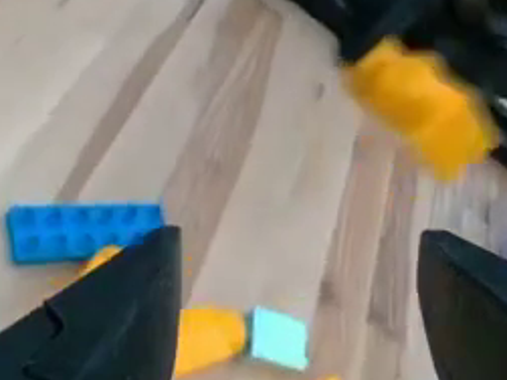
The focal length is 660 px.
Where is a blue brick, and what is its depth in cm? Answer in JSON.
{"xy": [53, 231], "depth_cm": 36.5}
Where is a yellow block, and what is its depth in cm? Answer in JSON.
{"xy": [211, 332], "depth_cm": 36.2}
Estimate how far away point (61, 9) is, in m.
0.473
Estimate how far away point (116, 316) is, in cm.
7.3
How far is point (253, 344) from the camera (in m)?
0.391
